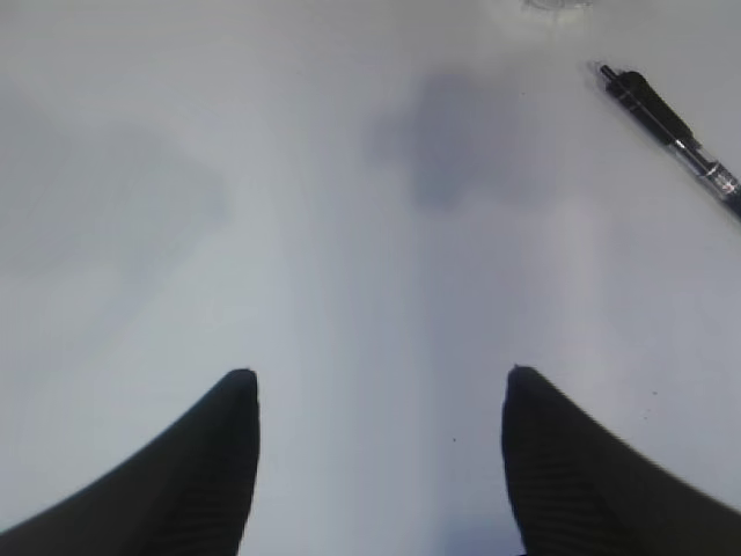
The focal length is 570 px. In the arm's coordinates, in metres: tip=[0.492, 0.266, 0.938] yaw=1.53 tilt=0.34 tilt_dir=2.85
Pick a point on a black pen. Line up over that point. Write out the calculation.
Black pen: at (629, 87)
Spot straight below the gripper: (349, 309)
Error right in the image ~ 0.137 m
Error up in the image ~ 0.110 m
Image right, in the arm's axes = (cos(yaw), sin(yaw)) = (cos(1.53), sin(1.53)) = (0.041, 0.999)
Image up, in the arm's axes = (-sin(yaw), cos(yaw)) = (-0.999, 0.041)
Move = error right * image right + error up * image up = 0.137 * (0.041, 0.999) + 0.110 * (-0.999, 0.041) = (-0.104, 0.141) m
Goal = tip + move = (0.492, 0.266) + (-0.104, 0.141) = (0.388, 0.407) m
Distance to move = sqrt((-0.104)**2 + 0.141**2) = 0.175 m
Lined up before moving (within 0.02 m)? 0.175 >= 0.02, so no
